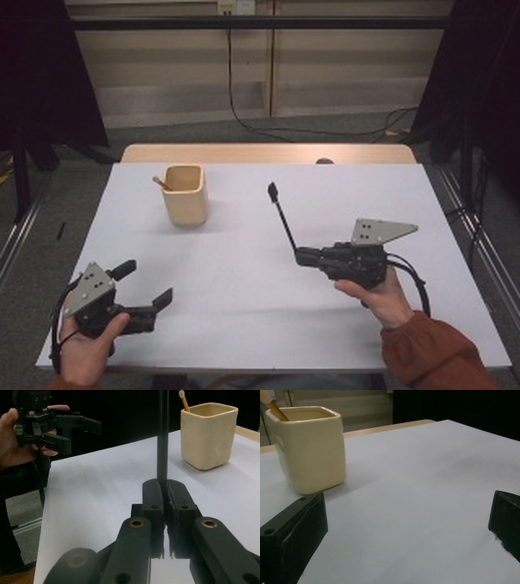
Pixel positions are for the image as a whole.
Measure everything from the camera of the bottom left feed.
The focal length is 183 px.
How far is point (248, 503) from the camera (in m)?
0.28
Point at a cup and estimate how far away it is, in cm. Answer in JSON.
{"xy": [209, 435], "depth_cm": 31.8}
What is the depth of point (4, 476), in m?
0.35
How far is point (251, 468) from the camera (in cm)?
35.3
